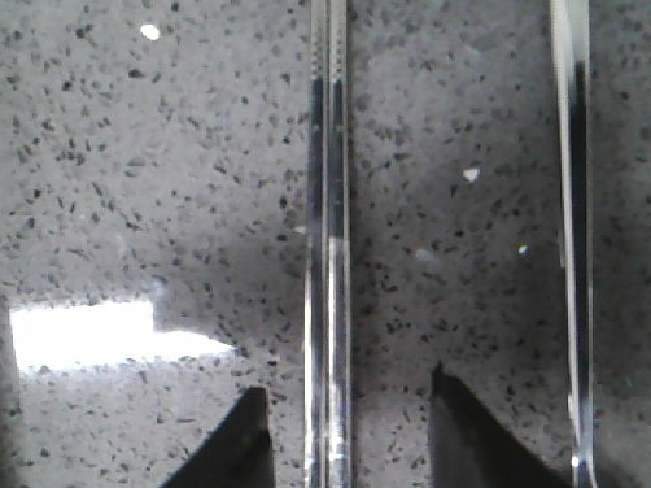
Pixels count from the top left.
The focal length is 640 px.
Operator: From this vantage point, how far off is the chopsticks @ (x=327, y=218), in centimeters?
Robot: ~15.1 centimeters.
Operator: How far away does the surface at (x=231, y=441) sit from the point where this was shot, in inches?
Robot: ~3.6 inches.
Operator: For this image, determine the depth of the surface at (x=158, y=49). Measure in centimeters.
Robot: ~14.6 centimeters.
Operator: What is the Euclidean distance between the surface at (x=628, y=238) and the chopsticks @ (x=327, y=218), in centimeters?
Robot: ~7.1 centimeters.
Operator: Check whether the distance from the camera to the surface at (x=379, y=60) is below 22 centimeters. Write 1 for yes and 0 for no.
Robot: 1
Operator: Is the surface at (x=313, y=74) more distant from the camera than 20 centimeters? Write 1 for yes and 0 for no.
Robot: 0
